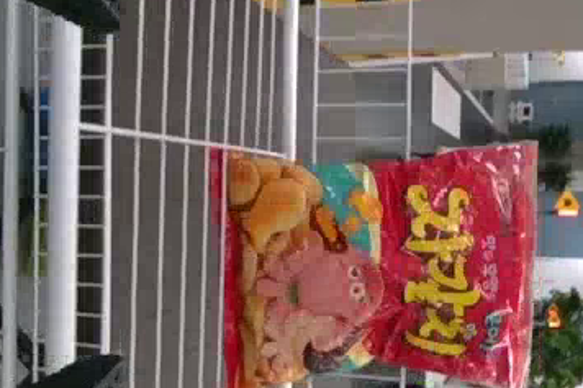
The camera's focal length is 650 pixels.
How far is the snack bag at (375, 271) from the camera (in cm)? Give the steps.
Real span: about 20.5 cm
Endpoints: (225, 275), (531, 268)
Apparent span = sqrt((531 - 225)^2 + (275 - 268)^2) = 306 px
Depth = focal length * real span / apparent span = 650 * 20.5 / 306 = 43.5 cm
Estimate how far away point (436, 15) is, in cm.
178.2
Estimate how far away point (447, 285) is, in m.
0.417
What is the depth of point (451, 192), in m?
0.430
